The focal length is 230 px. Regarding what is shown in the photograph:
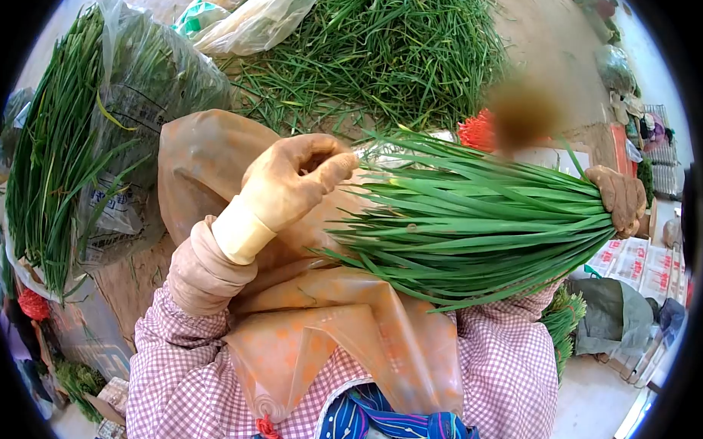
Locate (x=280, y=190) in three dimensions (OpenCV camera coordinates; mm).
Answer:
(-55, -22, 175)

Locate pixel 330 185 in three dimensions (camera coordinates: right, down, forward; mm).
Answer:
(-18, -29, 196)

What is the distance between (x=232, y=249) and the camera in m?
0.165

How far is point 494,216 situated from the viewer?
164 mm

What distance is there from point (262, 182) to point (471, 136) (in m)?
0.566

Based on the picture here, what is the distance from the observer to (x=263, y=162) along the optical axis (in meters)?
0.184

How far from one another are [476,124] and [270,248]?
23.89 inches

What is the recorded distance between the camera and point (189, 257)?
166mm

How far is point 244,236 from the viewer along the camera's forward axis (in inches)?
6.59

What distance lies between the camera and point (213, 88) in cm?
40.2

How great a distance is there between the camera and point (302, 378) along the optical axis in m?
0.142

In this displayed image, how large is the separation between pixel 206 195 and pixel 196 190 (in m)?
0.013

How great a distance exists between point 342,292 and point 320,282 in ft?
0.080

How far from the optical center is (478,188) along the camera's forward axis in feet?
0.589

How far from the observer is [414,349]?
0.546 ft

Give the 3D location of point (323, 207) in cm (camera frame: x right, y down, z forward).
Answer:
(-4.3, -1.9, 36.0)
